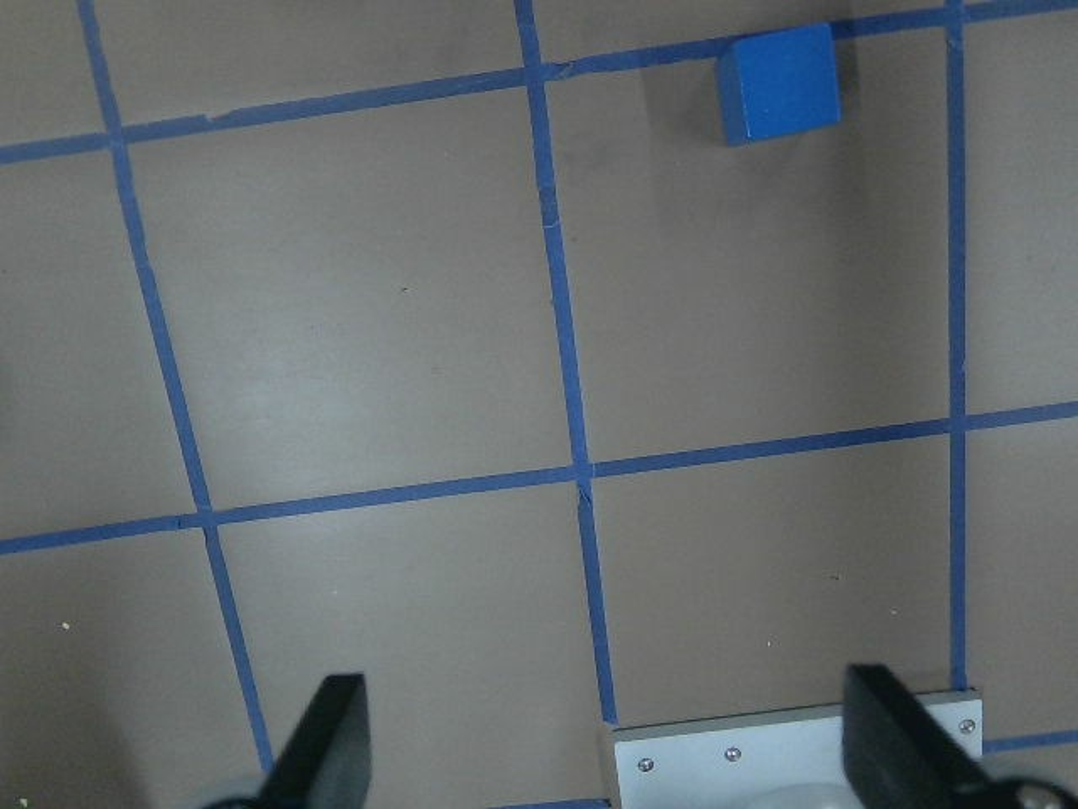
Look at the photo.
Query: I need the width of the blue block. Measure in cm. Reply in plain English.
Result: Just about 5.9 centimetres.
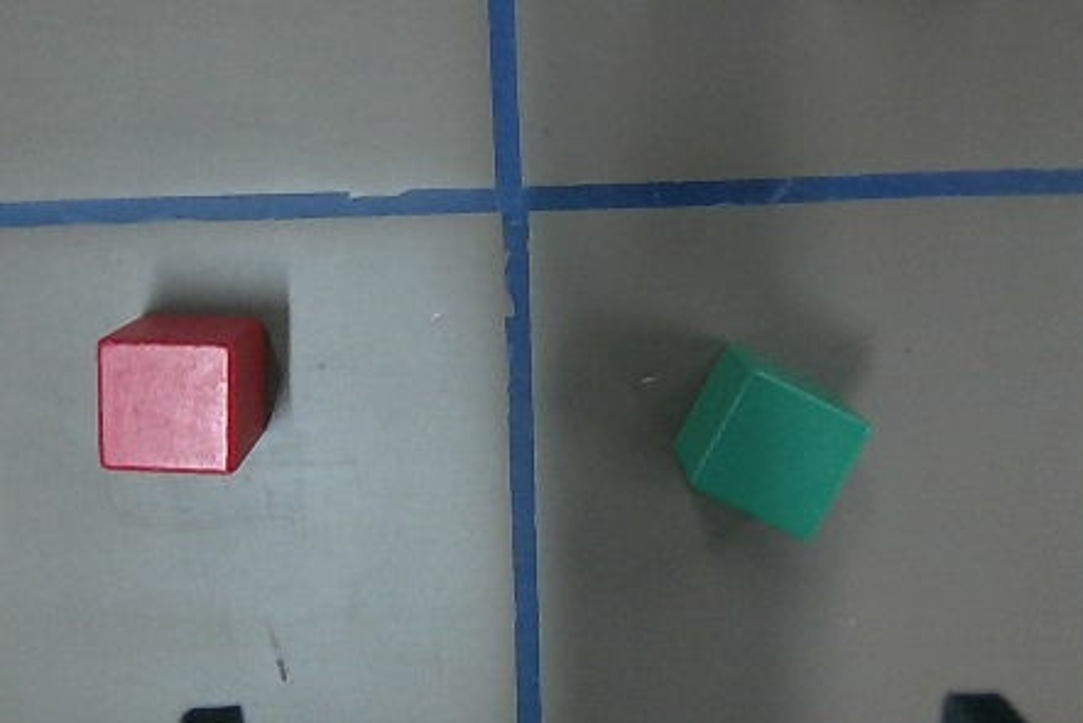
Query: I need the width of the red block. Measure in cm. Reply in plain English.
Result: Just about 6.4 centimetres.
